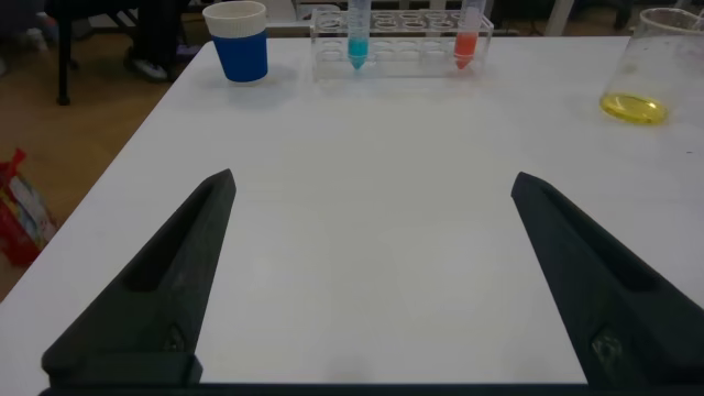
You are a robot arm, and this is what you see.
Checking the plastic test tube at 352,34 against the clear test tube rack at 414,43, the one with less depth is the plastic test tube.
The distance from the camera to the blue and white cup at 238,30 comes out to 17 inches.
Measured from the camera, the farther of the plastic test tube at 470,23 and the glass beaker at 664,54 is the plastic test tube.
